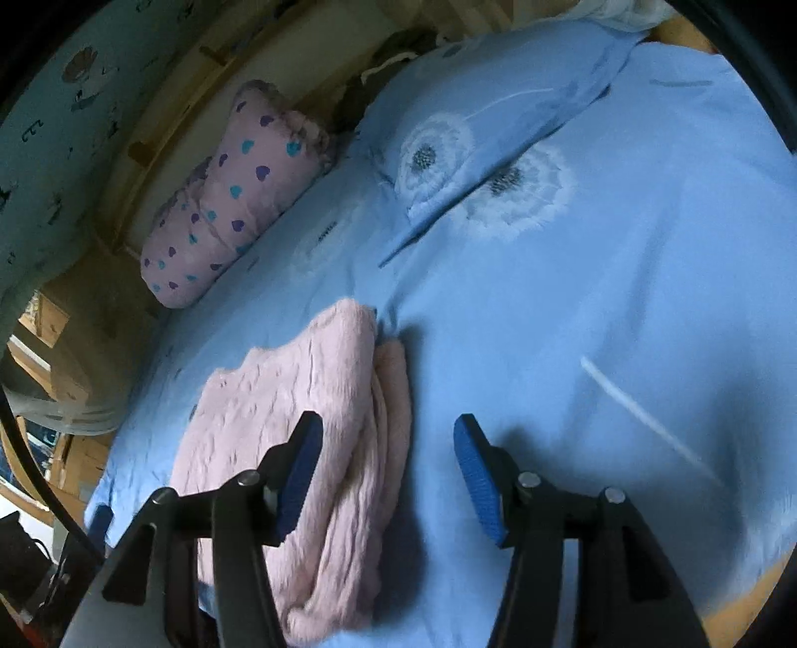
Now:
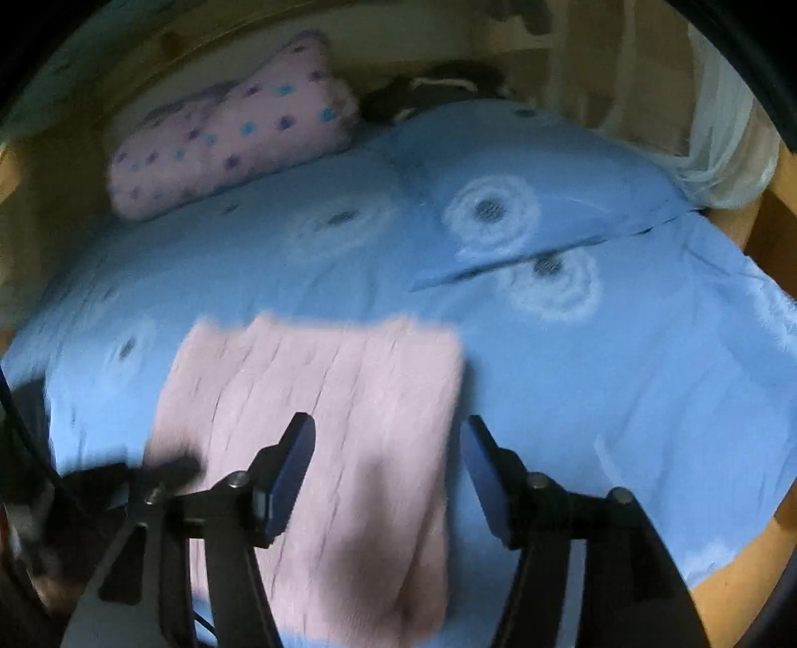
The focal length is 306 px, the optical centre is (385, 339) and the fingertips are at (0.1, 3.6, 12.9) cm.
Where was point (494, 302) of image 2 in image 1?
[453, 243]
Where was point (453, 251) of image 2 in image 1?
[406, 211]
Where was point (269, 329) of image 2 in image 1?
[254, 360]
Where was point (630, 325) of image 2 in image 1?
[617, 195]
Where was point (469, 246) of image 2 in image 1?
[417, 199]
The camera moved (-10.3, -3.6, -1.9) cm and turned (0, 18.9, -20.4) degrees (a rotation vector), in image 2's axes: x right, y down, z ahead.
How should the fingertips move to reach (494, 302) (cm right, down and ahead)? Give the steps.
Same point in image 1: (453, 243)
Lens distortion: small
Without the rotation = (453, 243) rotated by (0, -18.9, 20.4) degrees = (381, 257)
Disparity in x = 381 - 494 = -113 px
Pixels from centre = 381 - 385 = -4 px
Depth = (focal length × move right - pixels from centre × move ahead) / disparity = (306 × (-10.3) - (-4) × (-1.9)) / (-113) = (-3151.8 - 7.6) / (-113) = -3159.4 / (-113) = 28.0 cm
Right of the camera ≈ 10.5 cm
Down from the camera ≈ -3.6 cm
Offset = (right, down, depth) - fingertips = (10.5, -3.6, 28.0) - (0.1, 3.6, 12.9) = (10.4, -7.2, 15.1) cm
Is that point where the fingertips would close? no
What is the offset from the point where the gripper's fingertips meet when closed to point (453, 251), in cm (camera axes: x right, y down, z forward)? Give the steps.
Same point in image 1: (406, 211)
Lens distortion: small
Without the rotation = (406, 211) rotated by (0, -18.9, 20.4) degrees = (350, 208)
Disparity in x = 350 - 453 = -103 px
Pixels from centre = 350 - 385 = -35 px
Depth = (focal length × move right - pixels from centre × move ahead) / disparity = (306 × (-10.3) - (-35) × (-1.9)) / (-103) = (-3151.8 - 66.5) / (-103) = -3218.3 / (-103) = 31.2 cm
Right of the camera ≈ 7.3 cm
Down from the camera ≈ -9.5 cm
Offset = (right, down, depth) - fingertips = (7.3, -9.5, 31.2) - (0.1, 3.6, 12.9) = (7.2, -13.1, 18.3) cm
Is that point where the fingertips would close? no
